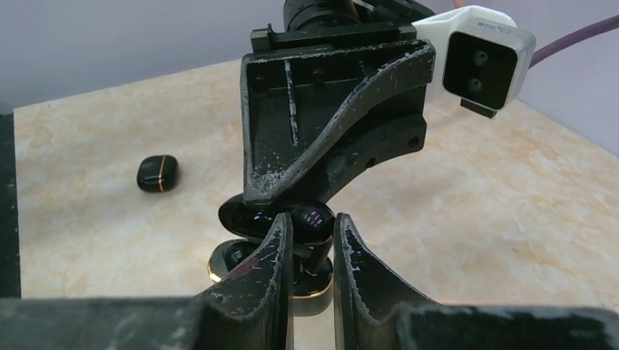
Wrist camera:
Which of these two is further from the camera: the surface at <339, 150>, the surface at <347, 259>? Use a full sentence.
Of the surface at <339, 150> and the surface at <347, 259>, the more remote from the camera is the surface at <339, 150>.

How far does the surface at <221, 57> lie from the point of view of this shot? Use a full sentence.
The photo places the surface at <221, 57> at a depth of 0.767 m.

How far is the surface at <221, 57> away from the surface at <205, 237>? Use a full sentence.
Between the surface at <221, 57> and the surface at <205, 237>, the distance is 0.462 m.

